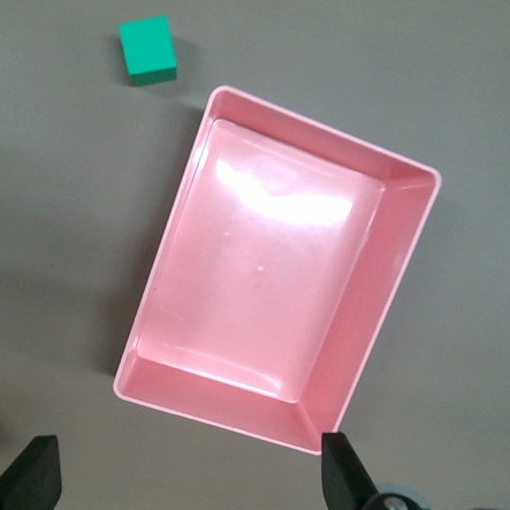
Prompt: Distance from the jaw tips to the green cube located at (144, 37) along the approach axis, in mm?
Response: 307

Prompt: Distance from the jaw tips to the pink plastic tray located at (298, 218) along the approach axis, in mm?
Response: 378

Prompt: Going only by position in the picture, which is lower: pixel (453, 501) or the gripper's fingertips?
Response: pixel (453, 501)

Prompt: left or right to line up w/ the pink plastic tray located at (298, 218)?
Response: right

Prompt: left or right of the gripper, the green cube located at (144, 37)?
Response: left

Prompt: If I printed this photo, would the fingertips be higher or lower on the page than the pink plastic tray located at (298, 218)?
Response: lower

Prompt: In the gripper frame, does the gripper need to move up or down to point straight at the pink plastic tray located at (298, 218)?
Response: up

